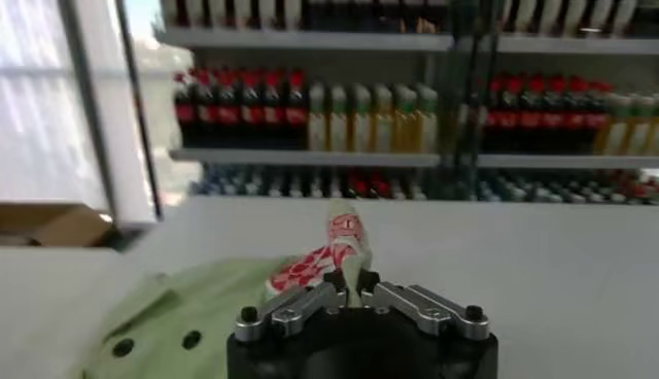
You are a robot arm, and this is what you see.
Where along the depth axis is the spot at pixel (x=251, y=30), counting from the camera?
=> ~101.2 centimeters
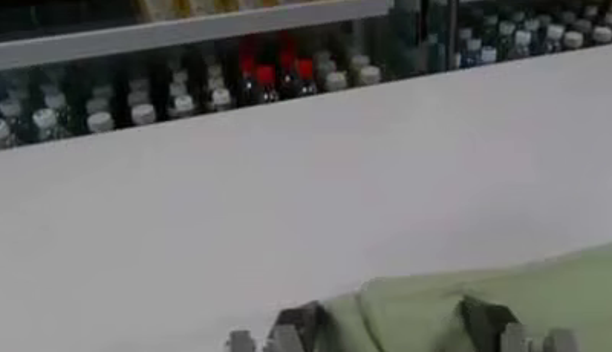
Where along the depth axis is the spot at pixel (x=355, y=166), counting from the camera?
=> ~33.4 centimeters
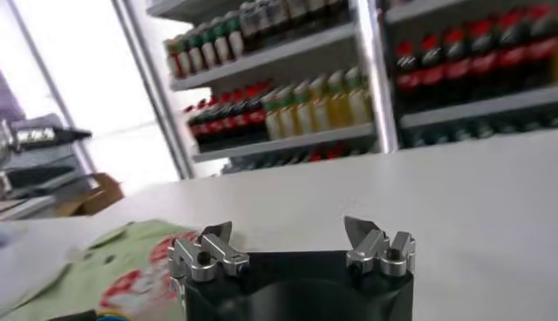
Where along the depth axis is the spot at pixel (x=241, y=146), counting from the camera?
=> ~131.9 centimeters
